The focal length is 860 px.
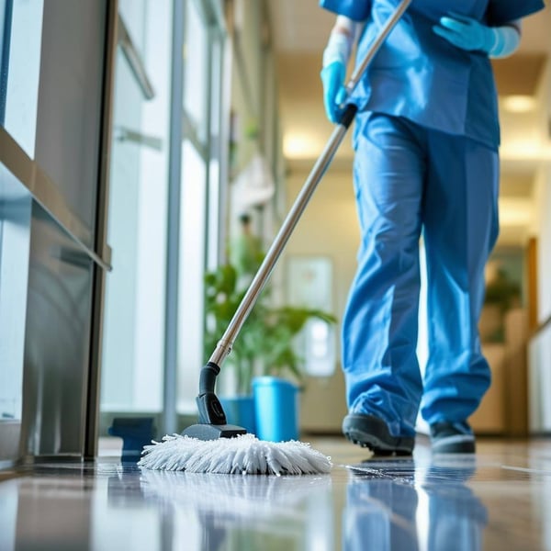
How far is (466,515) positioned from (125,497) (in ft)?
0.81

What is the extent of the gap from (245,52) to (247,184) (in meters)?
0.82

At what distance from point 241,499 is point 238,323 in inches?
26.3

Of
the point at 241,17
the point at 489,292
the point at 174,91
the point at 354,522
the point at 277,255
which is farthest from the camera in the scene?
the point at 489,292

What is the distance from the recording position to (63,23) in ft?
4.04

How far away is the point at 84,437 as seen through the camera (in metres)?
1.30

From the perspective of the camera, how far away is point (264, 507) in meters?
0.55

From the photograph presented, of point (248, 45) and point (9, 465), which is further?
point (248, 45)

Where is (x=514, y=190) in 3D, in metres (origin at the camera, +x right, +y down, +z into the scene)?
(2.34, -0.83, 8.45)

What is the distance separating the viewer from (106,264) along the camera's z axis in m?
1.41

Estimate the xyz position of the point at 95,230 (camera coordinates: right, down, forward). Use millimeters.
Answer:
(-292, -74, 1396)

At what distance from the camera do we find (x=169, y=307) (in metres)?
2.45

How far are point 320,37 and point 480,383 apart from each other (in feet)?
15.1

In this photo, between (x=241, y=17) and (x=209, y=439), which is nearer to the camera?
(x=209, y=439)

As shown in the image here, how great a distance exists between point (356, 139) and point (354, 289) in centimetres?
34

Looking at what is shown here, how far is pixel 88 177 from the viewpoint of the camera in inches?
54.2

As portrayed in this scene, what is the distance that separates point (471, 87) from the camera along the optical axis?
1730mm

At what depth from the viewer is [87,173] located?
1.37 metres

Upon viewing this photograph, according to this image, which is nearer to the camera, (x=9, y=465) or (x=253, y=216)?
(x=9, y=465)

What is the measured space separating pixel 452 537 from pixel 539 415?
231 inches

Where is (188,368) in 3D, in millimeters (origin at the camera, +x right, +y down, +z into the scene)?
(-309, 332, 3076)

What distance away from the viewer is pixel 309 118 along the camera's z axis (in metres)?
7.47

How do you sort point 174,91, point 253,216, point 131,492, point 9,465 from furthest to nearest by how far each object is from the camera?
1. point 253,216
2. point 174,91
3. point 9,465
4. point 131,492
